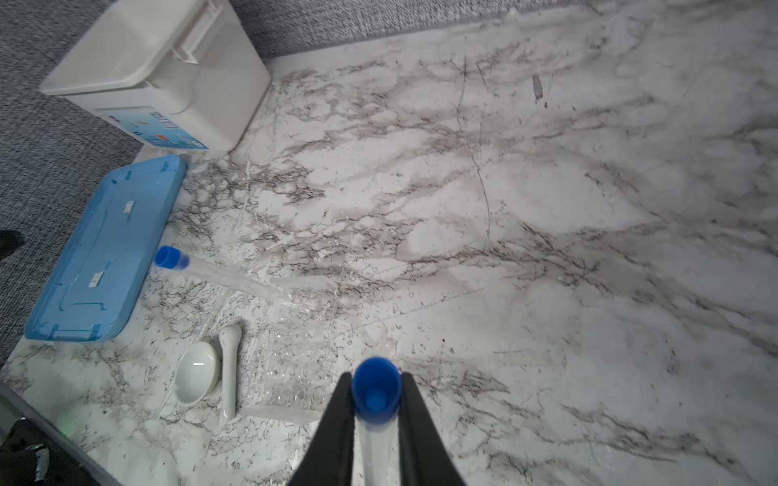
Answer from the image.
What's the distance to the smaller white dish at (195, 378) from the camera position? Use a full sentence.
Looking through the camera, the smaller white dish at (195, 378) is about 32.9 cm away.
How far should the jaws open to grab the blue cap at (377, 385)? Use a full sentence.
Edge to edge, the blue cap at (377, 385) spans 1.5 cm.
